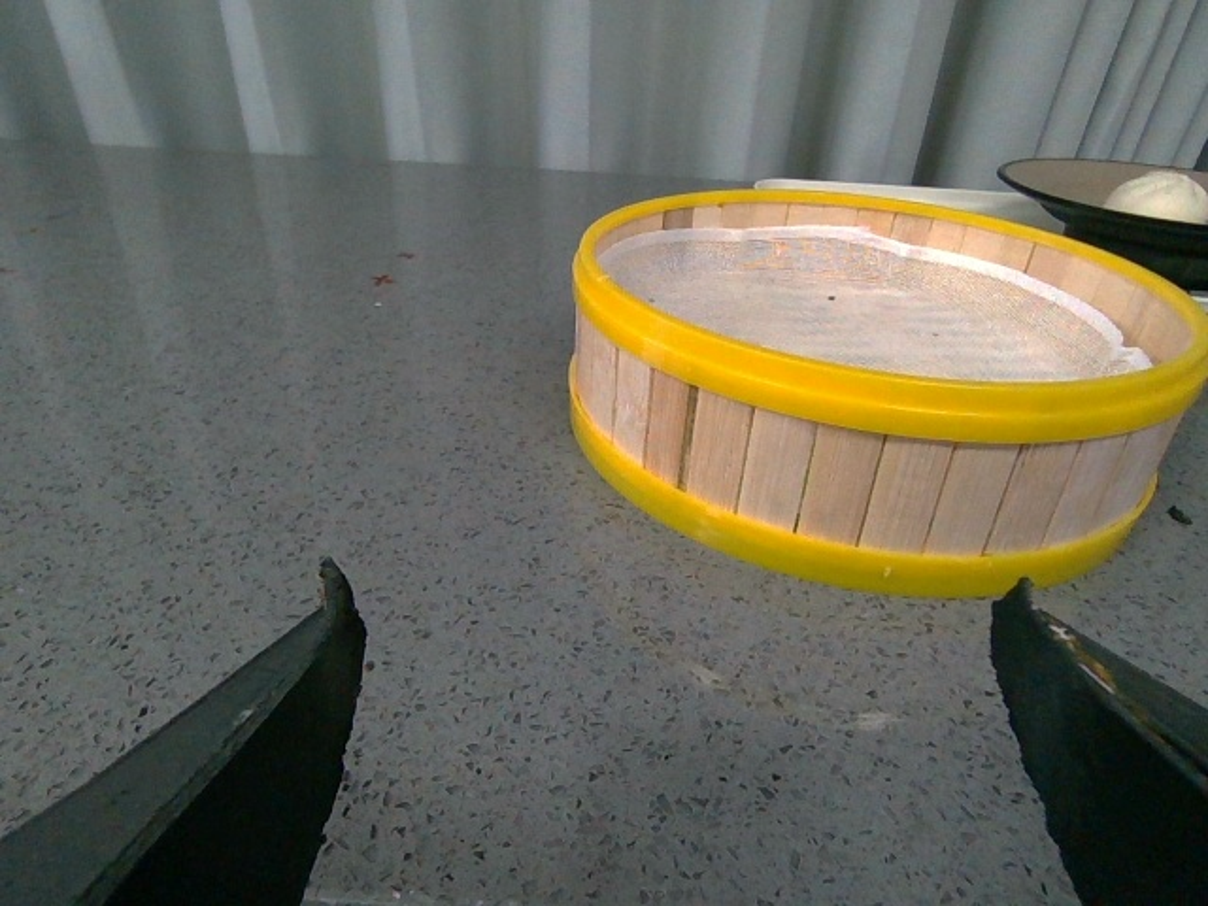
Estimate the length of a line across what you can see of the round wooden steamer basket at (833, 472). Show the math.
True span ≈ 18.3 cm
Opposite edges: (576, 344), (1168, 443)
Apparent span = √((1168 − 576)² + (443 − 344)²) = 600 px
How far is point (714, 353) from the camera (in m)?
0.21
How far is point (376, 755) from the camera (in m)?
0.17
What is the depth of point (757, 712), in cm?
18.0
